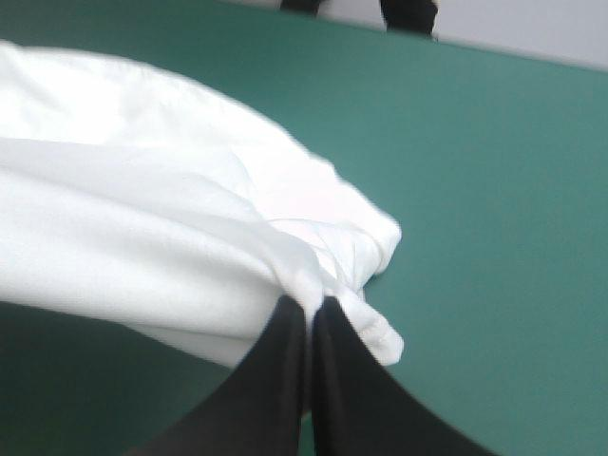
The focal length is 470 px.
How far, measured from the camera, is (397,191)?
0.35 metres

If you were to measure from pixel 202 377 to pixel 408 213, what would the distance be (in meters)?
0.18

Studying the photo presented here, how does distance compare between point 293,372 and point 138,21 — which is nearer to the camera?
point 293,372

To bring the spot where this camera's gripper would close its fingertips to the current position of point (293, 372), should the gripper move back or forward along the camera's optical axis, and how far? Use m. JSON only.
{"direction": "back", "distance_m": 0.039}

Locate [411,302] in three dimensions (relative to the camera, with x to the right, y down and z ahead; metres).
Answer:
(0.074, 0.065, 0.318)

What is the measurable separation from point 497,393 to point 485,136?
18.9cm

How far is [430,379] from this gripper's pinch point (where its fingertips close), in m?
0.21

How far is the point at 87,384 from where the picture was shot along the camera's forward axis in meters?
0.29

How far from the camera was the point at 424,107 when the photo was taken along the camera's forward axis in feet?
1.25

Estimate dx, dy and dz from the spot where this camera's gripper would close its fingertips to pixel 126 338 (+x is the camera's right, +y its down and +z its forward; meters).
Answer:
(-0.115, 0.054, 0.183)

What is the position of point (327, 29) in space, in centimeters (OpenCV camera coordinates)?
(2.1, -15.2, 40.7)

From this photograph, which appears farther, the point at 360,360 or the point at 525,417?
the point at 525,417

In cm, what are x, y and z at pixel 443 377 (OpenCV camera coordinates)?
(8.8, 10.8, 29.8)

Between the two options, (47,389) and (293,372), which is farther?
(47,389)

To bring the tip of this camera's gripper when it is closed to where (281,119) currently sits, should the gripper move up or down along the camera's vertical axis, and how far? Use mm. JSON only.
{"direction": "up", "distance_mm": 101}

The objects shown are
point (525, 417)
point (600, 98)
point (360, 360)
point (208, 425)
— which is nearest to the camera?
point (208, 425)

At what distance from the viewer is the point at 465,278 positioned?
0.33 meters

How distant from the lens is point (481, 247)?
13.21 inches

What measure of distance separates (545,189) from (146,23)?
35.0 centimetres

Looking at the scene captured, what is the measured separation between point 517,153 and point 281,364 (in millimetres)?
333

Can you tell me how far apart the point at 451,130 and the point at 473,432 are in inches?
8.50

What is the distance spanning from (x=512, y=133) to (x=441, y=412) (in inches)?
8.47

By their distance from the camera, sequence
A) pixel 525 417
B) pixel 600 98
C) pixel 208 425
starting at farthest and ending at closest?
pixel 600 98
pixel 525 417
pixel 208 425

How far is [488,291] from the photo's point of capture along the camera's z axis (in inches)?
12.68

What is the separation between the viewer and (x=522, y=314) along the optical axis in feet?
1.03

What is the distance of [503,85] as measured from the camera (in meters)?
0.39

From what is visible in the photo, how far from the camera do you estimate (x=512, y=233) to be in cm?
34.0
